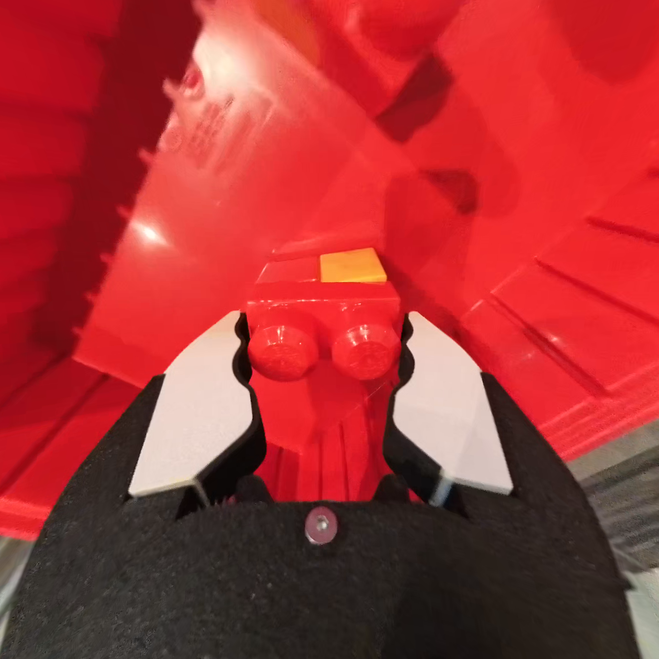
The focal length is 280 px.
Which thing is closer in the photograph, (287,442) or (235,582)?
(235,582)

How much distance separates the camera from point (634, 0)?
11.5 cm

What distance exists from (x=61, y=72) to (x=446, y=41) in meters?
0.159

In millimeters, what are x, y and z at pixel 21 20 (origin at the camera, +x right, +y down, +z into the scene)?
(-99, -100, 89)

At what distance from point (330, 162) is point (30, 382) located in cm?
23.5

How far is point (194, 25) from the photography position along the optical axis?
0.116 meters

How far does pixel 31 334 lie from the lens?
0.629 feet

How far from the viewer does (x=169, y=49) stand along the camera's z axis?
0.393 feet

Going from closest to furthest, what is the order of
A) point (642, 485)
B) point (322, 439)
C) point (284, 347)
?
point (284, 347)
point (322, 439)
point (642, 485)

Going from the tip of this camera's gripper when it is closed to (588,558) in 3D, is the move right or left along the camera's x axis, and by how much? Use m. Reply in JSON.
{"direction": "right", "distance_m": 0.048}

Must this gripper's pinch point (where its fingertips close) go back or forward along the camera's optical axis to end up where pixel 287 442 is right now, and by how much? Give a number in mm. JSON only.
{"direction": "forward", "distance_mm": 125}

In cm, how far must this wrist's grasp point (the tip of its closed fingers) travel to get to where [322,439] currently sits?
16.6

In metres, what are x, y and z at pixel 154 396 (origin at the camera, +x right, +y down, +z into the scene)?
(-0.051, 0.020, 0.080)

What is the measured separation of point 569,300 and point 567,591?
14.5 cm

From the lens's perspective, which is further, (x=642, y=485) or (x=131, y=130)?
(x=642, y=485)

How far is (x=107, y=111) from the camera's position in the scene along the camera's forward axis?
0.428 feet

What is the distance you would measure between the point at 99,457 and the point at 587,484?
9.175 feet

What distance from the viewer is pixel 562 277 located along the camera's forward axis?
15.6cm

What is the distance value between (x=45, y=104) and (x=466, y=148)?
0.613 feet

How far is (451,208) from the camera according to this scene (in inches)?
6.22

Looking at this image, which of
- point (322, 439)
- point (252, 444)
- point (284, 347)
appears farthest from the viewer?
point (322, 439)

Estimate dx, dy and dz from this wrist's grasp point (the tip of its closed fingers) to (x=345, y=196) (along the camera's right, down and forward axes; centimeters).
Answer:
(1.1, -6.6, 0.9)

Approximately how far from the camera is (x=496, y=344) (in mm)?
167

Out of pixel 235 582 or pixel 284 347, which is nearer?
pixel 235 582

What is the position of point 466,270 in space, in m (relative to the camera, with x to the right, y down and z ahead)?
(0.088, -0.038, 0.179)

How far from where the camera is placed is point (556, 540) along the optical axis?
0.051 m

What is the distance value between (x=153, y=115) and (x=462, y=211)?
6.54 inches
